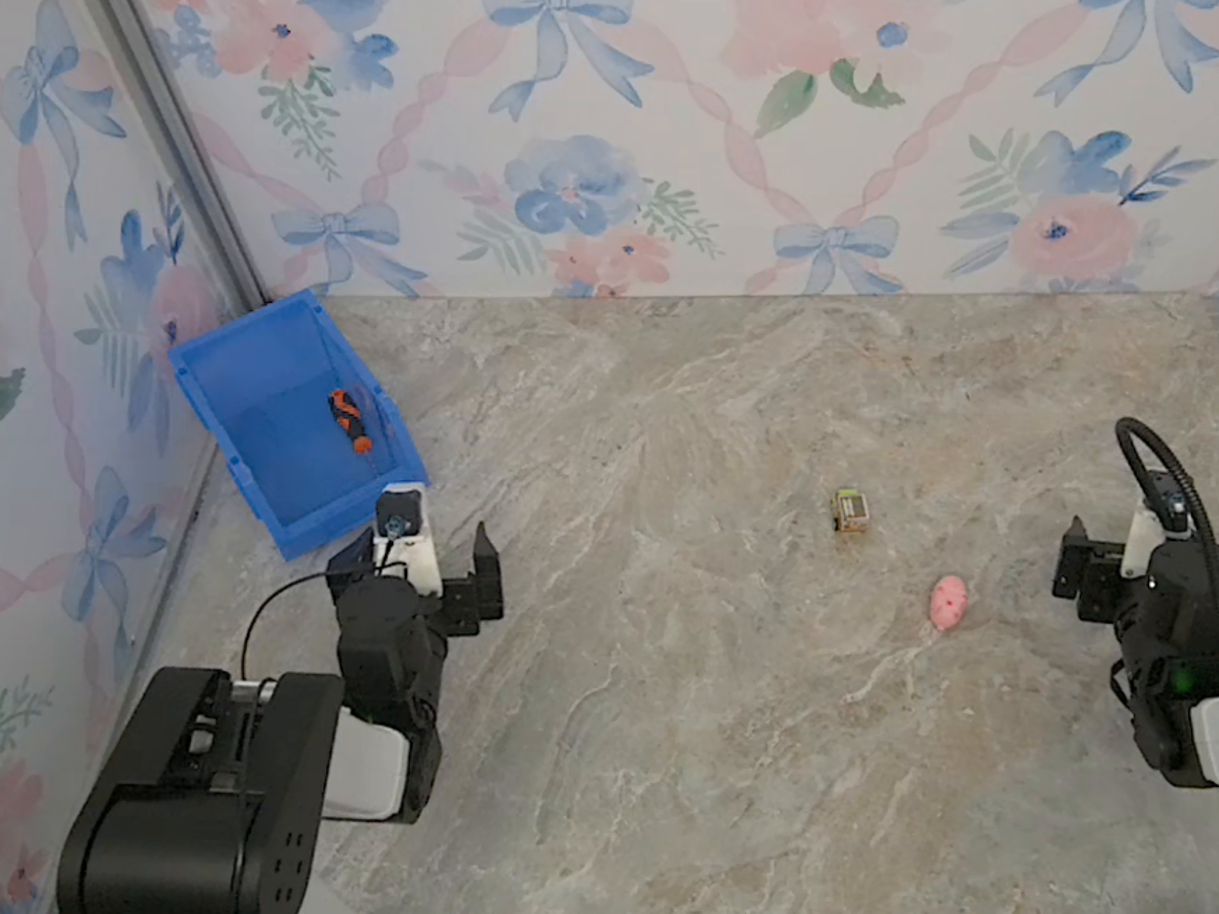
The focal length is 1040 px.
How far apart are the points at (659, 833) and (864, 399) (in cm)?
50.5
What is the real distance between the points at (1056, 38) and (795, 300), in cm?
39.5
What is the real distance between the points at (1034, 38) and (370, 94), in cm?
65.6
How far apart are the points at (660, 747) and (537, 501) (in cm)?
28.3
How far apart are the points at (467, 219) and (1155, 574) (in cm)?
80.0
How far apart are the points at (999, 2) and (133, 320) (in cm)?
88.4
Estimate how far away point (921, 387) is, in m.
1.154
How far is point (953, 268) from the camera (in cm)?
122.8
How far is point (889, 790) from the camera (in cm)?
87.4
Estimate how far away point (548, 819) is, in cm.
86.2
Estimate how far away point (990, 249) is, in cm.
120.6
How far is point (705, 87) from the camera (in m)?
1.046
